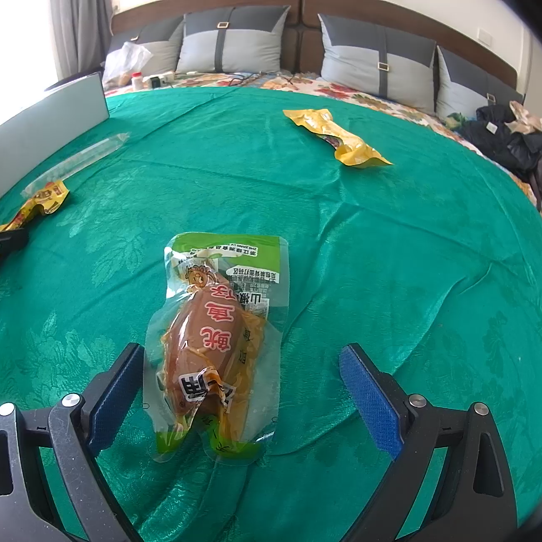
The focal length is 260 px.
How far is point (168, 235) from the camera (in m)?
0.166
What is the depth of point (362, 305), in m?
0.131
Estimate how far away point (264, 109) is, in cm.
33.3
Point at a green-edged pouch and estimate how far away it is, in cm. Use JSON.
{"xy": [213, 341], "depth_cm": 9.6}
